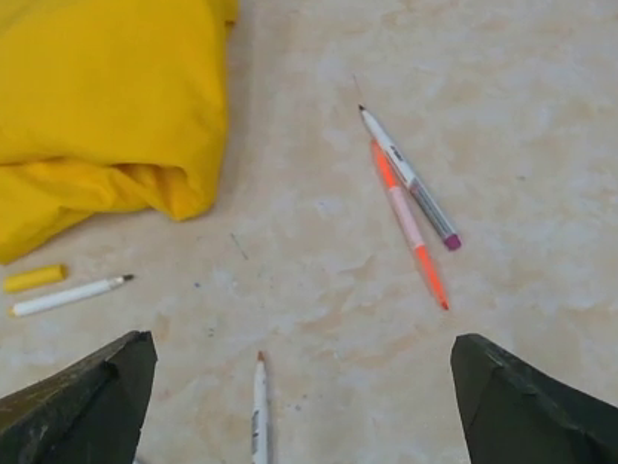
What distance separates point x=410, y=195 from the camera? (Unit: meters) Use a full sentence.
Seen from the camera, point x=410, y=195 lies at a depth of 0.406 metres.
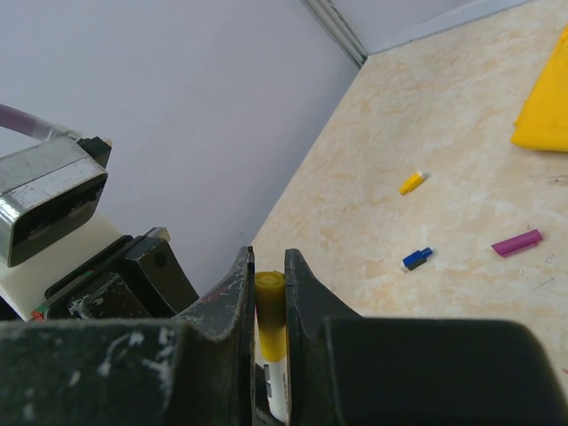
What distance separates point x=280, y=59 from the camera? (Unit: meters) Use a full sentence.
Seen from the camera, point x=280, y=59 lies at a depth of 0.759 metres.
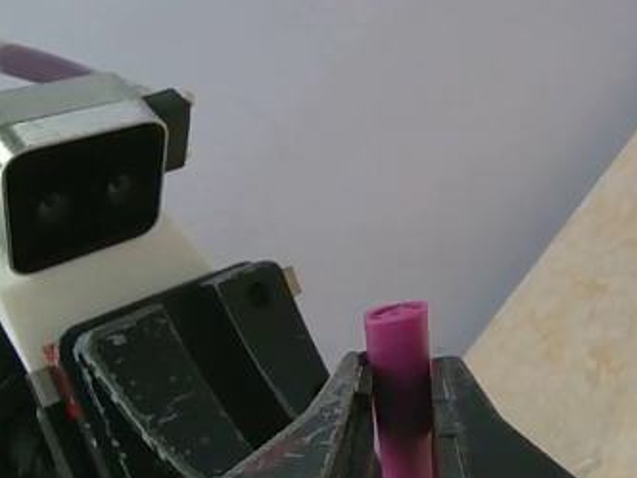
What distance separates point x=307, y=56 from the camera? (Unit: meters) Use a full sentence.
Seen from the camera, point x=307, y=56 lies at a depth of 0.770 metres.
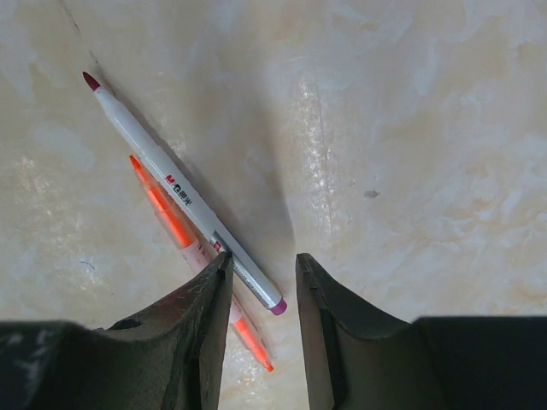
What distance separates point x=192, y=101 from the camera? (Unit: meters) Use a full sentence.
Seen from the camera, point x=192, y=101 lies at a depth of 0.135 metres.
